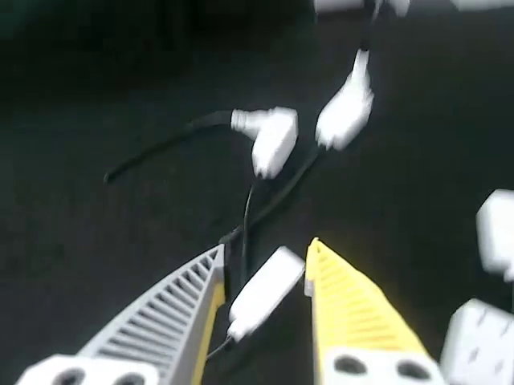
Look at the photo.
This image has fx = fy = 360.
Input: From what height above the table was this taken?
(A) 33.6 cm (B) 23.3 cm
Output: B
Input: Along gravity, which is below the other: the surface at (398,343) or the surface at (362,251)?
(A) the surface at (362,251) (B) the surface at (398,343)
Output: A
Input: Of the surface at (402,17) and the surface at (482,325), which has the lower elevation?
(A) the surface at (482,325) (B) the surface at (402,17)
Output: B
